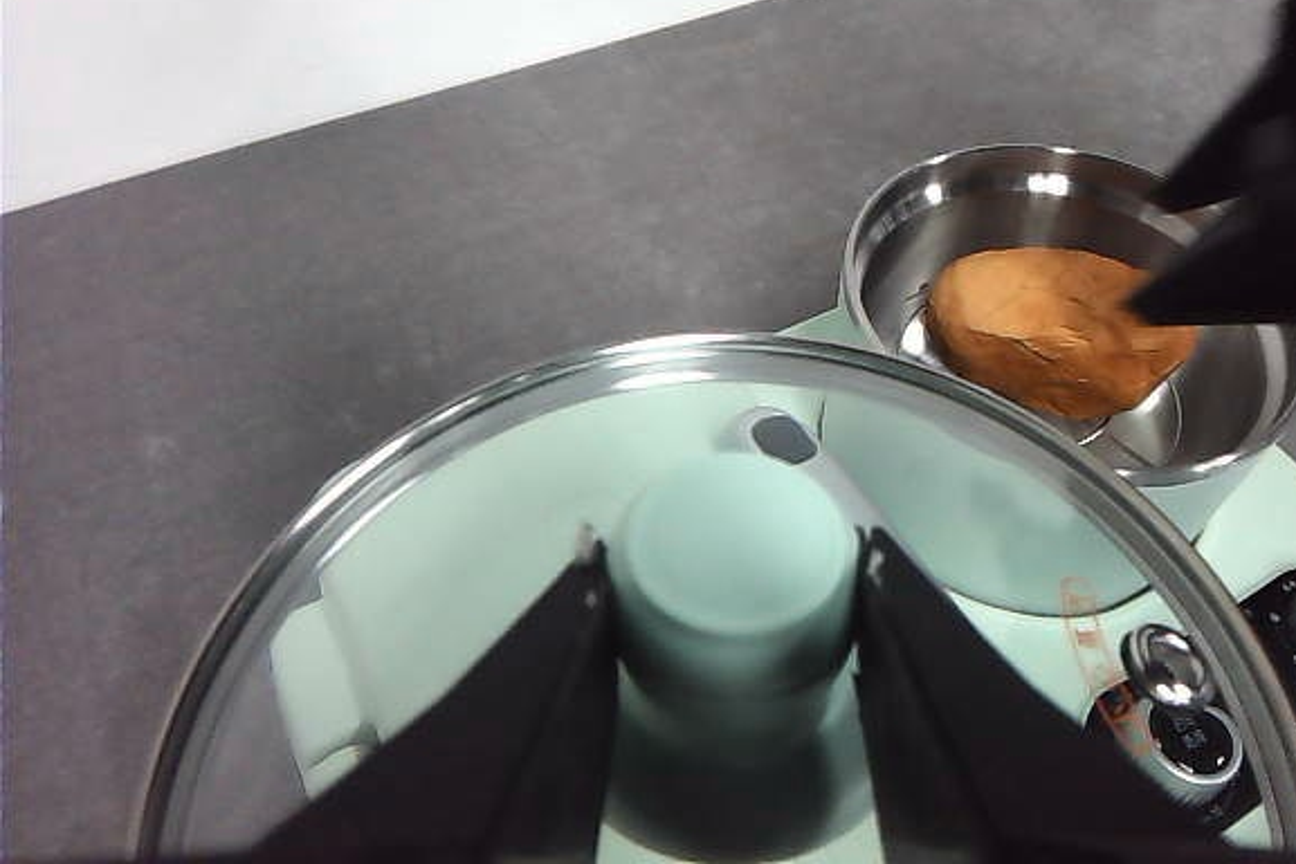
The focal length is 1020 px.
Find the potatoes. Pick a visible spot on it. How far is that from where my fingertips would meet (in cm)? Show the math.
Where the fingertips would meet: pixel (743, 571), depth ≈ 12.3 cm
Potatoes: pixel (1056, 333), depth ≈ 35.8 cm
Forward = object depth − fingertip depth = 35.8 − 12.3 = 23.5 cm
Right of the fingertips ≈ 11.2 cm
Down from the fingertips ≈ -2.7 cm
Total distance = √(forward² + right² + down²) = √(23.5² + 11.2² + (-2.7)²) = 26.2 cm
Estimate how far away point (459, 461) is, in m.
0.189
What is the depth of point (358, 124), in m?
0.625
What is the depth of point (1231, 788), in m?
0.315
